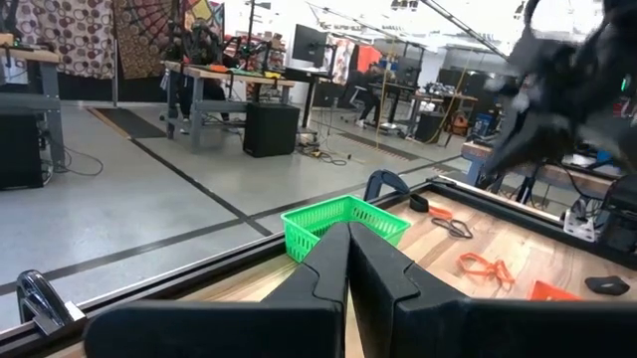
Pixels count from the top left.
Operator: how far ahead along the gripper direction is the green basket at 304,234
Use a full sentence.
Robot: For the fingertips to be even with the green basket at 304,234, the arm must advance 0.242 m.
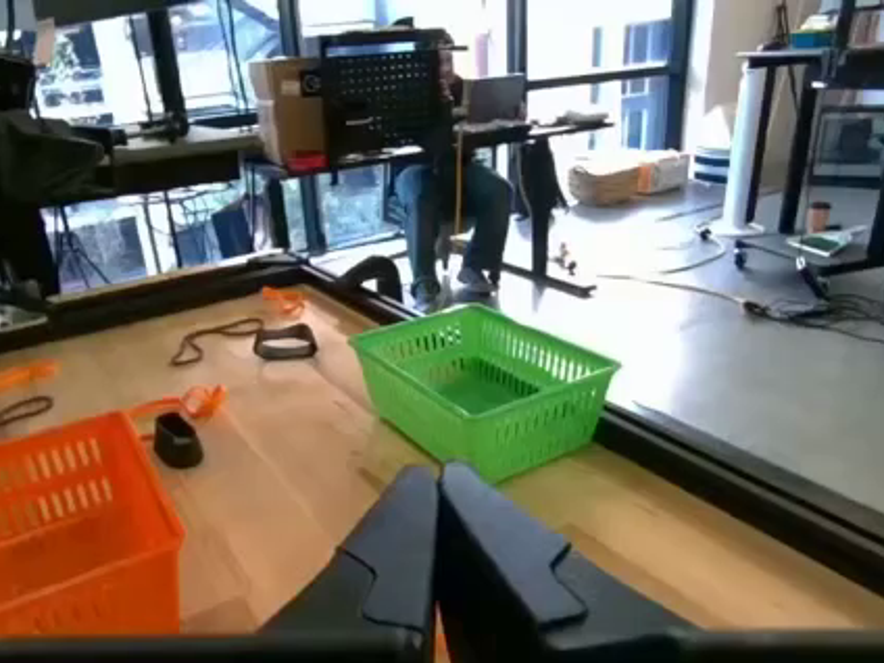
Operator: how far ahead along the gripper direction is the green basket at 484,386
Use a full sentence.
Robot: For the fingertips to be even with the green basket at 484,386, the arm must advance 0.371 m.
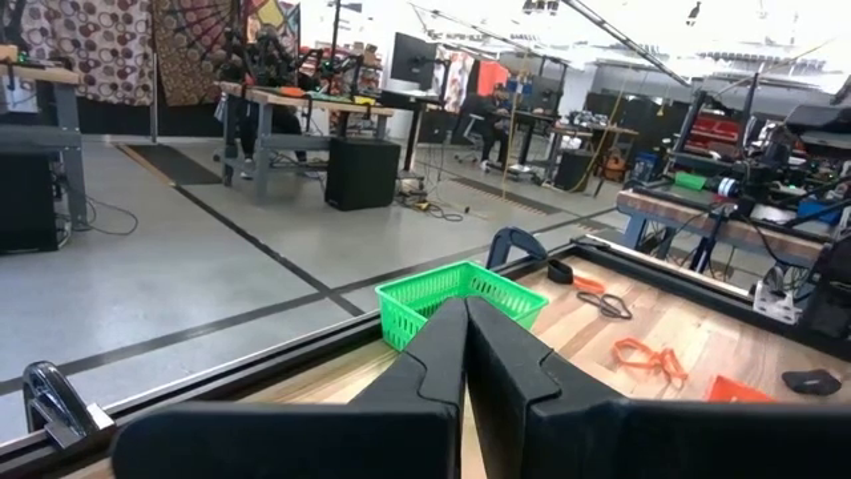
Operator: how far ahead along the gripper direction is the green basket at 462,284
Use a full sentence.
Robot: For the fingertips to be even with the green basket at 462,284, the arm must advance 0.360 m.
